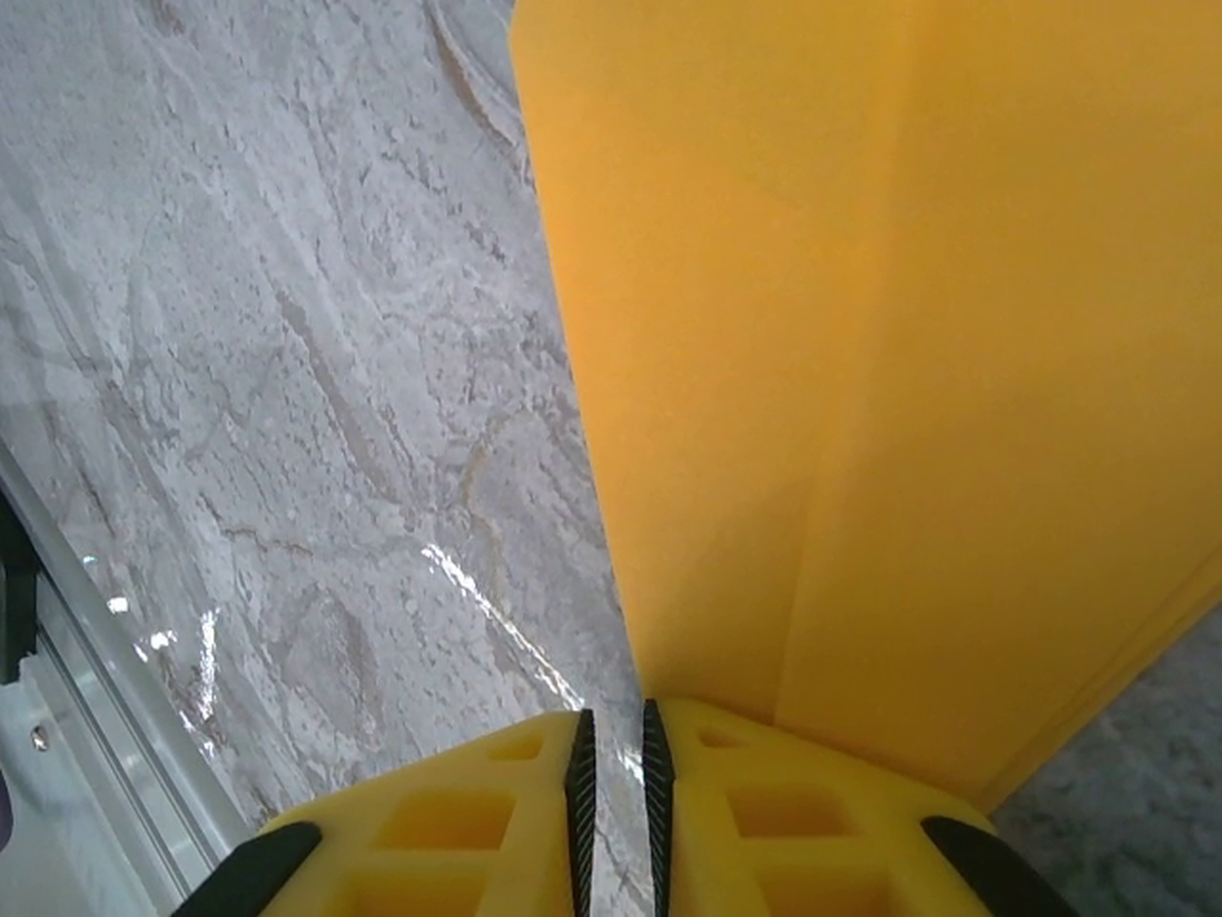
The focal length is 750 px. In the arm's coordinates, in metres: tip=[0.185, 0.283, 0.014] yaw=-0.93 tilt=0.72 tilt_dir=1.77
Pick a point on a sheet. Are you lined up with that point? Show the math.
Sheet: at (917, 383)
Where the gripper would land if lowered vertically: (646, 725)
Error right in the picture ≈ 0.033 m
Error up in the picture ≈ 0.045 m
Picture right, in the arm's axes = (cos(yaw), sin(yaw)) = (cos(-0.93), sin(-0.93)) = (0.598, -0.802)
Picture up, in the arm's axes = (-sin(yaw), cos(yaw)) = (0.802, 0.598)
Move = error right × picture right + error up × picture up = 0.033 × (0.598, -0.802) + 0.045 × (0.802, 0.598) = (0.056, 0.000) m
Target = tip + move = (0.185, 0.283) + (0.056, 0.000) = (0.241, 0.283) m
Distance to move = √(0.056² + 0.000²) = 0.056 m
Lined up (within 0.02 m)? 0.056 ≥ 0.02, so no
